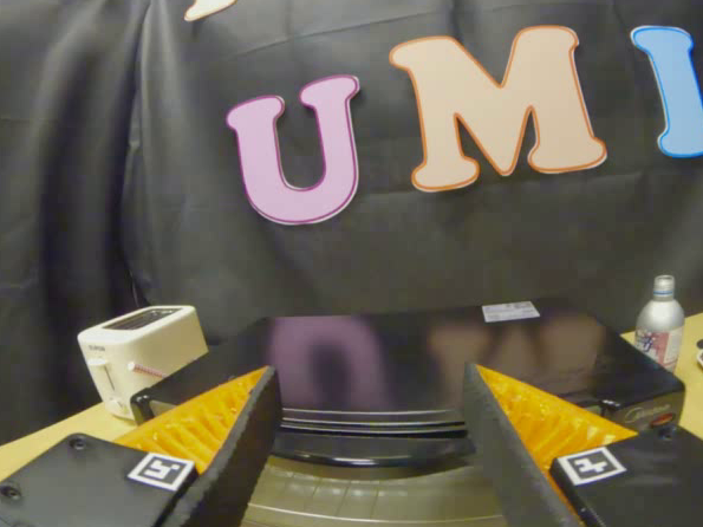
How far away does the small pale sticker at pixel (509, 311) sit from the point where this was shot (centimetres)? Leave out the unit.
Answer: 34.2
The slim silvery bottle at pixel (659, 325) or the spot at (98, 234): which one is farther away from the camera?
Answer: spot at (98, 234)
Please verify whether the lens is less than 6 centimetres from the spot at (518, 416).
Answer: No.
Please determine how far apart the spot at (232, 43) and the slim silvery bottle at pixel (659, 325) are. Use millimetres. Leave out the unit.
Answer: 1044
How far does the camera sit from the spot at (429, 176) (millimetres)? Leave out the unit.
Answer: 662
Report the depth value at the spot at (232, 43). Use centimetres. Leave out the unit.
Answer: 76.0
